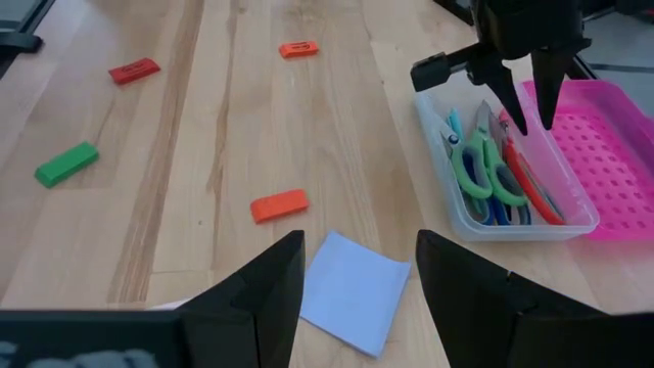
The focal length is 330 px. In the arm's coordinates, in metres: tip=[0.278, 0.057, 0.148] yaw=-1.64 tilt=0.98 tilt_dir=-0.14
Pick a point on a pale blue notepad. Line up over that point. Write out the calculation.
Pale blue notepad: at (355, 280)
Going straight down, the gripper lands at: (320, 339)
Offset right in the picture ≈ 0.027 m
Offset up in the picture ≈ 0.044 m
Picture right, in the arm's axes = (cos(yaw), sin(yaw)) = (cos(-1.64), sin(-1.64)) = (-0.069, -0.998)
Picture up, in the arm's axes = (-sin(yaw), cos(yaw)) = (0.998, -0.069)
Move = offset right × picture right + offset up × picture up = 0.027 × (-0.069, -0.998) + 0.044 × (0.998, -0.069) = (0.042, -0.030) m
Goal = tip + move = (0.278, 0.057) + (0.042, -0.030) = (0.320, 0.027) m
Distance to move = √(0.042² + (-0.030)²) = 0.052 m
Lined up before the move (within 0.02 m)? 0.052 ≥ 0.02, so no
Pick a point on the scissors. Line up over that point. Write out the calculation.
Scissors: at (539, 197)
Going straight down, the gripper lands at: (320, 339)
Offset right in the picture ≈ 0.192 m
Offset up in the picture ≈ 0.114 m
Picture right, in the arm's axes = (cos(yaw), sin(yaw)) = (cos(-1.64), sin(-1.64)) = (-0.069, -0.998)
Picture up, in the arm's axes = (-sin(yaw), cos(yaw)) = (0.998, -0.069)
Move = offset right × picture right + offset up × picture up = 0.192 × (-0.069, -0.998) + 0.114 × (0.998, -0.069) = (0.101, -0.199) m
Goal = tip + move = (0.278, 0.057) + (0.101, -0.199) = (0.379, -0.142) m
Distance to move = √(0.101² + (-0.199)²) = 0.223 m
Lined up before the move (within 0.02 m)? 0.223 ≥ 0.02, so no
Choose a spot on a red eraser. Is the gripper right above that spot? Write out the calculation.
Red eraser: at (139, 70)
Going straight down, the gripper lands at: (320, 339)
Offset right in the picture ≈ -0.209 m
Offset up in the picture ≈ 0.270 m
Picture right, in the arm's axes = (cos(yaw), sin(yaw)) = (cos(-1.64), sin(-1.64)) = (-0.069, -0.998)
Picture up, in the arm's axes = (-sin(yaw), cos(yaw)) = (0.998, -0.069)
Move = offset right × picture right + offset up × picture up = -0.209 × (-0.069, -0.998) + 0.270 × (0.998, -0.069) = (0.284, 0.190) m
Goal = tip + move = (0.278, 0.057) + (0.284, 0.190) = (0.562, 0.247) m
Distance to move = √(0.284² + 0.190²) = 0.342 m
Lined up (within 0.02 m)? 0.342 ≥ 0.02, so no
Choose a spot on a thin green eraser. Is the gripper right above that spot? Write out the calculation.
Thin green eraser: at (80, 156)
Going straight down, the gripper lands at: (320, 339)
Offset right in the picture ≈ -0.220 m
Offset up in the picture ≈ 0.143 m
Picture right, in the arm's axes = (cos(yaw), sin(yaw)) = (cos(-1.64), sin(-1.64)) = (-0.069, -0.998)
Picture up, in the arm's axes = (-sin(yaw), cos(yaw)) = (0.998, -0.069)
Move = offset right × picture right + offset up × picture up = -0.220 × (-0.069, -0.998) + 0.143 × (0.998, -0.069) = (0.158, 0.210) m
Goal = tip + move = (0.278, 0.057) + (0.158, 0.210) = (0.436, 0.267) m
Distance to move = √(0.158² + 0.210²) = 0.263 m
Lined up (within 0.02 m)? 0.263 ≥ 0.02, so no
